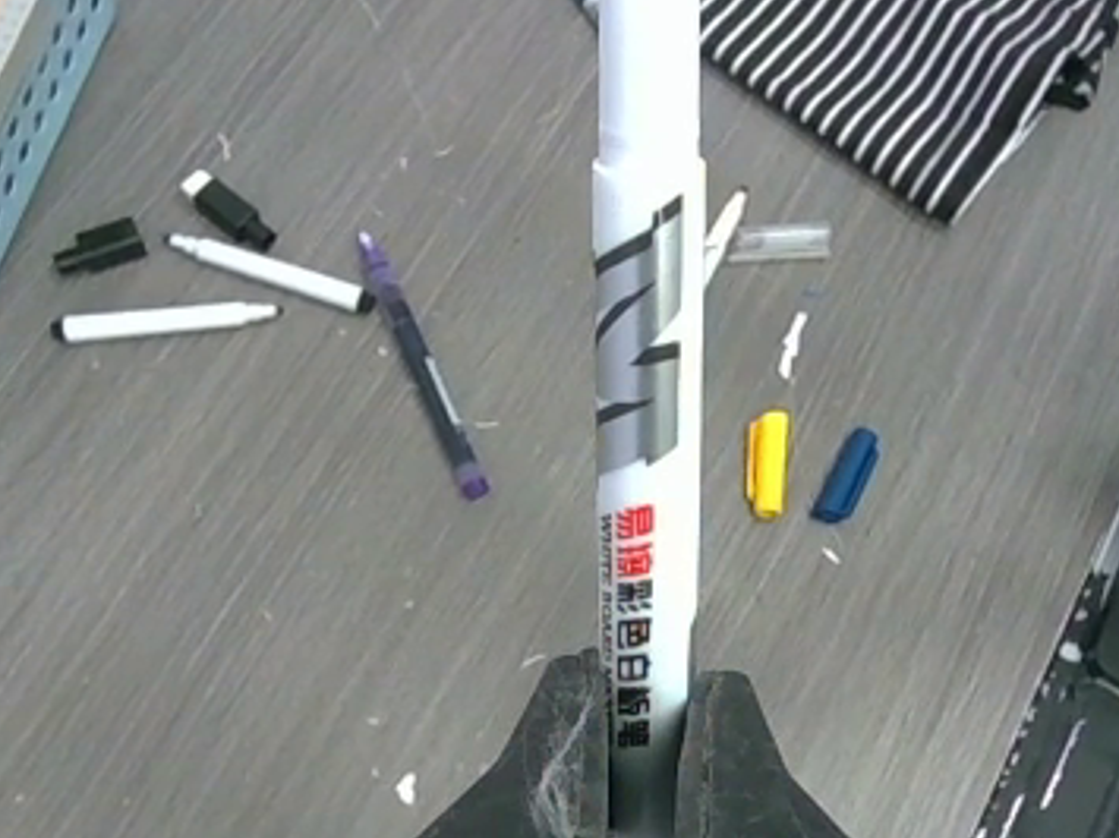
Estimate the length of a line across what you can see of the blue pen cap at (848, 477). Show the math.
Real span ≈ 4.1 cm
Edge pixels: (827, 521), (871, 433)
Span in the image = sqrt((871 - 827)^2 + (521 - 433)^2) = 98 px
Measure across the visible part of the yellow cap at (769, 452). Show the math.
Real span ≈ 4.3 cm
Edge pixels: (769, 411), (769, 518)
Span in the image = 518 - 411 = 107 px
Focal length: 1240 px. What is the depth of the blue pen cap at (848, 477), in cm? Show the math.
Depth = focal length * real span / span in the image = 1240 * 4.1 / 98 = 51.9 cm
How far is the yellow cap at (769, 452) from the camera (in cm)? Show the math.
Depth = focal length * real span / span in the image = 1240 * 4.3 / 107 = 49.8 cm
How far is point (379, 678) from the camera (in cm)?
44.9
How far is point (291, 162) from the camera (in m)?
0.505
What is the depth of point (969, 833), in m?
0.463
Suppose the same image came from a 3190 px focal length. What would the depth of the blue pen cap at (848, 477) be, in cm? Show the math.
Depth = focal length * real span / span in the image = 3190 * 4.1 / 98 = 133.5 cm
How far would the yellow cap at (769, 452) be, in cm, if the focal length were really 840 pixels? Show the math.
Depth = focal length * real span / span in the image = 840 * 4.3 / 107 = 33.8 cm
